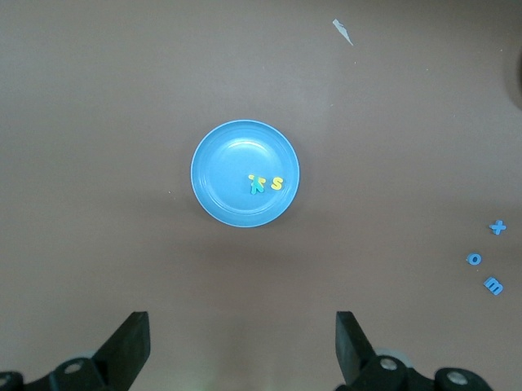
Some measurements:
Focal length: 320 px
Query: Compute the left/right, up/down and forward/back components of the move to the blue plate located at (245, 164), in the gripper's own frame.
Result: left 23 mm, up 88 mm and forward 438 mm
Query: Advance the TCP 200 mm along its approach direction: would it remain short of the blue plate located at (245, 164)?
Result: yes
